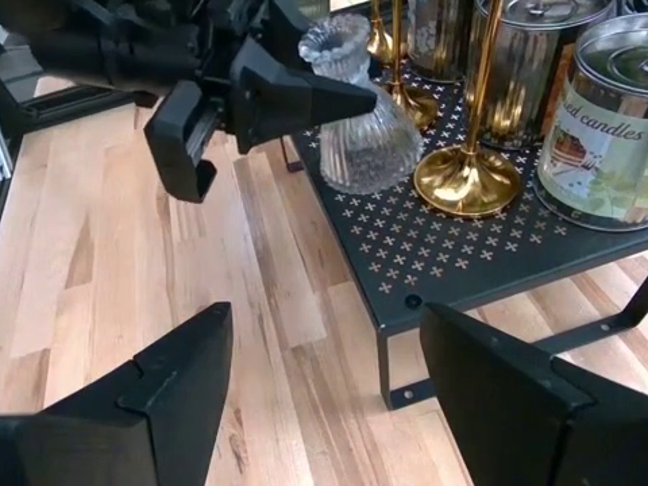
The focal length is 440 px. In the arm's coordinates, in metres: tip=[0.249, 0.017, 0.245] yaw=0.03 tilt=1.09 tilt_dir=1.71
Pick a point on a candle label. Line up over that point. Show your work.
Candle label: pixel (639, 123)
Spot straight below the gripper: below the image
Gap right in the image ≈ 0.143 m
Gap up in the image ≈ 0.118 m
Image right, in the arm's axes = (cos(yaw), sin(yaw)) = (cos(0.03), sin(0.03)) = (1.000, 0.030)
Image up, in the arm's axes = (-sin(yaw), cos(yaw)) = (-0.030, 1.000)
Move = gap right × image right + gap up × image up = 0.143 × (1.000, 0.030) + 0.118 × (-0.030, 1.000) = (0.139, 0.122) m
Goal = tip + move = (0.249, 0.017) + (0.139, 0.122) = (0.388, 0.139) m
Length of the move = √(0.139² + 0.122²) = 0.185 m
Lined up before the move (within 0.02 m)? 0.185 ≥ 0.02, so no
